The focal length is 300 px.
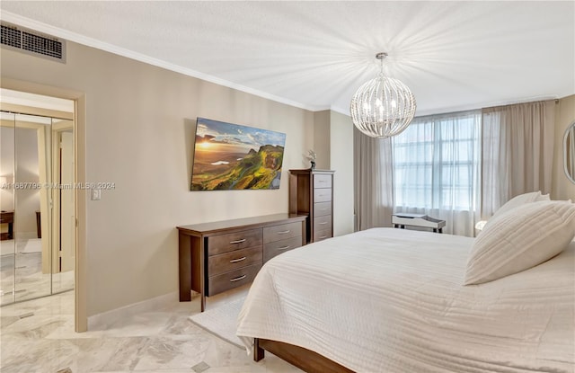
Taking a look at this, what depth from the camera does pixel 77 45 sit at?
256cm

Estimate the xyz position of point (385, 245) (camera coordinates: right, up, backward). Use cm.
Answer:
(79, -47, -243)

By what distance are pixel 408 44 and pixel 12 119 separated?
13.7ft

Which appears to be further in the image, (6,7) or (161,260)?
(161,260)

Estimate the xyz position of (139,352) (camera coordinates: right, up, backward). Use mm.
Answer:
(-1097, -1234, -2256)

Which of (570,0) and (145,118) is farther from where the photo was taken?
(145,118)

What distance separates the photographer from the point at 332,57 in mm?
2961

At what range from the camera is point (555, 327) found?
1.10 metres

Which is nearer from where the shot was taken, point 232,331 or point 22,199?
point 232,331

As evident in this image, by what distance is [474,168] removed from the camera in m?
4.92

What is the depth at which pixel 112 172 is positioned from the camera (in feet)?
9.16

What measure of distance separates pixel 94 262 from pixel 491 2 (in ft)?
12.1

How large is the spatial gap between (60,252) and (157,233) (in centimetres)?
175

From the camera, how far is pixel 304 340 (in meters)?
1.78

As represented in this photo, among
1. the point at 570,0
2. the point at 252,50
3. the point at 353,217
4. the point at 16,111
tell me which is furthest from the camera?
the point at 353,217

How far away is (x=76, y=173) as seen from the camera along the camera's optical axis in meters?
2.59

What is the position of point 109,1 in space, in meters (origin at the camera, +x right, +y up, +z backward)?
(-1.21, 1.25, -2.05)

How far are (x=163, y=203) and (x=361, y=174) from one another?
13.0 feet

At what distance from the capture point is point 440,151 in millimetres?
5176

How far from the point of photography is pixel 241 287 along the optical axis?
3.71 m

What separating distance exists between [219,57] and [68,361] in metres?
2.77

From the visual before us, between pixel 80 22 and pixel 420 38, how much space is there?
271cm

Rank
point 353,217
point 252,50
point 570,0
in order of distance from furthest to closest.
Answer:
point 353,217, point 252,50, point 570,0
